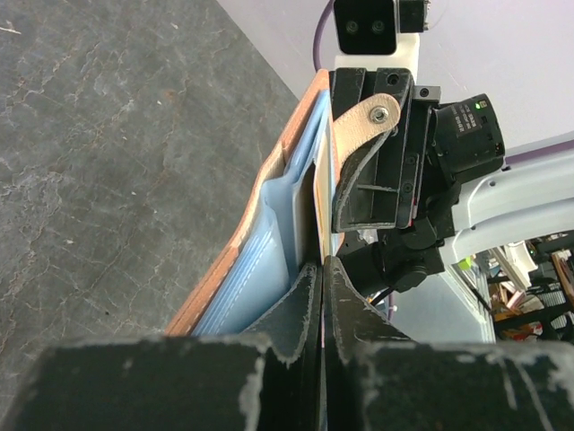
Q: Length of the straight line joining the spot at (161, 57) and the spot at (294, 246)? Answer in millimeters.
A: 411 mm.
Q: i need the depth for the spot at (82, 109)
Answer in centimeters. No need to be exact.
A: 35 cm.
